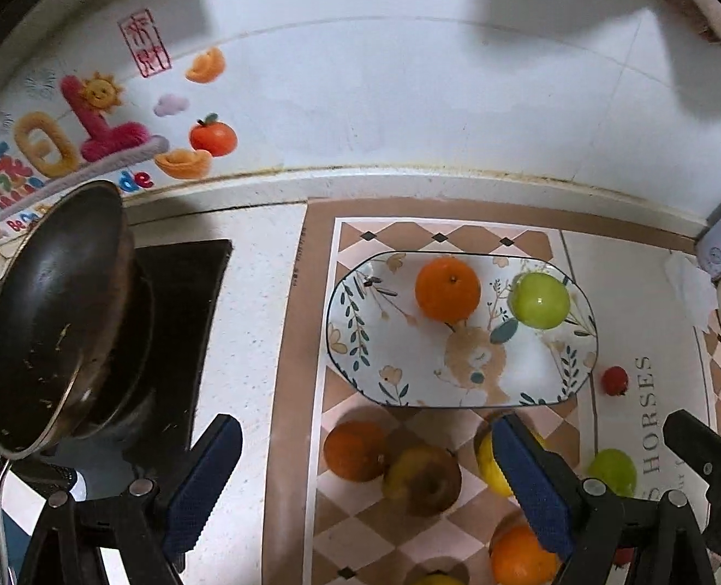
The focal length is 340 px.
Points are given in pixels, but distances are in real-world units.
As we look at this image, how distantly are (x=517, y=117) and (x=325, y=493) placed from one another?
419mm

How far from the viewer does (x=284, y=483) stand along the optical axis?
267 millimetres

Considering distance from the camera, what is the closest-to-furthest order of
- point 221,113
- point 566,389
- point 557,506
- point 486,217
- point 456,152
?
point 557,506 → point 566,389 → point 221,113 → point 456,152 → point 486,217

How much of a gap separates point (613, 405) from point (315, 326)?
13.18 inches

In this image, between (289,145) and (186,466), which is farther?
(289,145)

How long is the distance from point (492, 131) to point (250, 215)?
315 millimetres

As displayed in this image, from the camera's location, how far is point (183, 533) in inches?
2.32

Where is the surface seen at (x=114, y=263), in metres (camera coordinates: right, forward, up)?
(-0.195, 0.213, 0.028)

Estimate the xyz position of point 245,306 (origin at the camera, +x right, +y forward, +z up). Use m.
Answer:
(-0.128, 0.358, -0.014)

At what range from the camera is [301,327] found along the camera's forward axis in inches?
13.31

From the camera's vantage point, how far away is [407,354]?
31.0cm

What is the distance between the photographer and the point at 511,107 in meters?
0.284

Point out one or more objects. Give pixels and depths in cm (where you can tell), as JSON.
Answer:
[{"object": "patterned oval plate", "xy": [363, 355], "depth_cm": 31.0}, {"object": "dark pan", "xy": [52, 311]}, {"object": "green apple", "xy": [540, 299], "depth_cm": 27.7}, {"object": "brownish pear", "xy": [424, 479], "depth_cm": 21.4}]

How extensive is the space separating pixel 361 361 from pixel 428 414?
7.9 cm

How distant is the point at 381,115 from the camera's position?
0.316 meters

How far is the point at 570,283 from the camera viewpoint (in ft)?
1.014

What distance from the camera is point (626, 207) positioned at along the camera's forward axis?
0.357 m
